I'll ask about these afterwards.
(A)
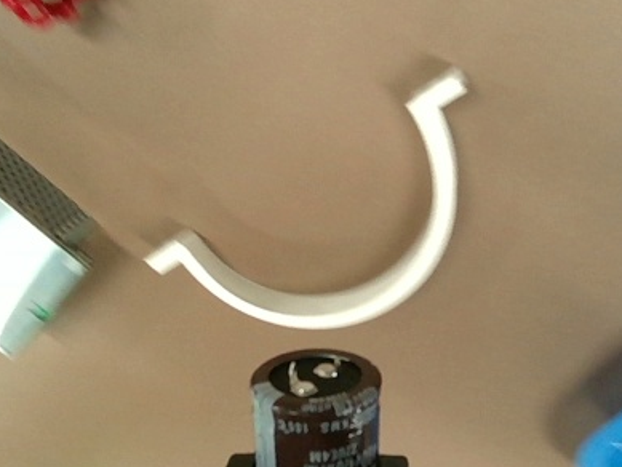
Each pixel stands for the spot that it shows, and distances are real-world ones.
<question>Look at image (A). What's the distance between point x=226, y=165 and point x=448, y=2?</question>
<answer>14.4 centimeters</answer>
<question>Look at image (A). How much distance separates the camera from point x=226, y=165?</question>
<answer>35.2 centimeters</answer>
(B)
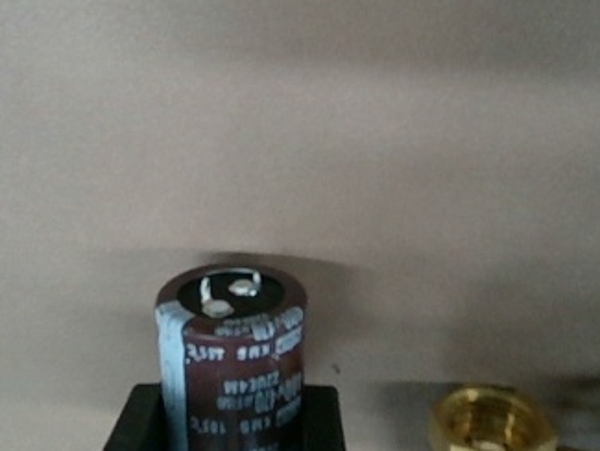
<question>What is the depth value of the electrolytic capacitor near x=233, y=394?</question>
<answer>13.6 centimeters</answer>
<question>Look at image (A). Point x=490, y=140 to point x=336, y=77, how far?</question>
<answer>8.5 centimeters</answer>
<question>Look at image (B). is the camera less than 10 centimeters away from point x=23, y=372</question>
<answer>no</answer>
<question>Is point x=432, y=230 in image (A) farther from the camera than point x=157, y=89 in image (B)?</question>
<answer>yes</answer>
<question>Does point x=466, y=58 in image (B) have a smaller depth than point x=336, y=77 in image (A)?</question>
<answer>yes</answer>
